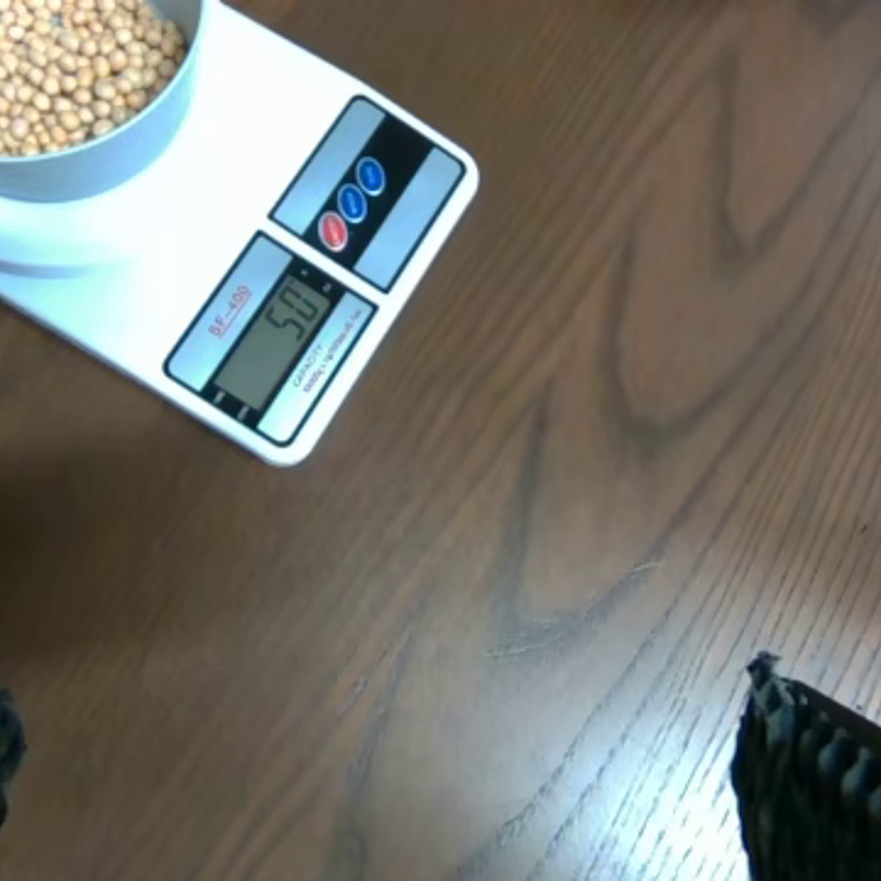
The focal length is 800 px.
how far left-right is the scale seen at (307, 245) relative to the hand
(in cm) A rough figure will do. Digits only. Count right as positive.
-3
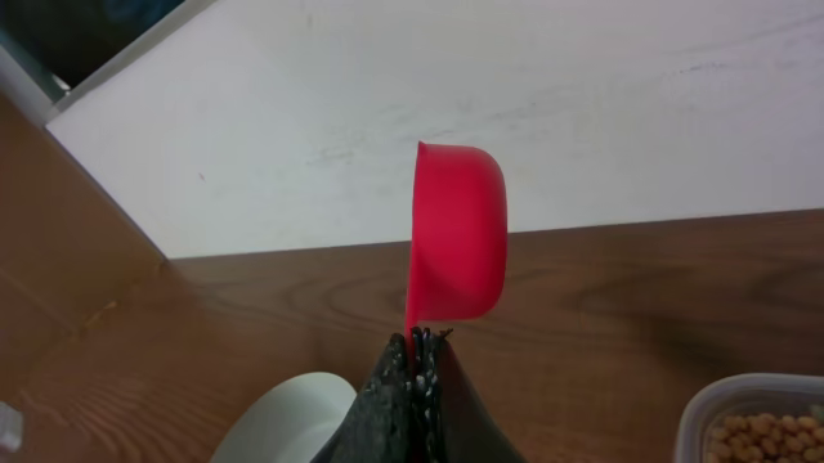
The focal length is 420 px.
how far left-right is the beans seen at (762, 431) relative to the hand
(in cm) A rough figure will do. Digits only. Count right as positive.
16
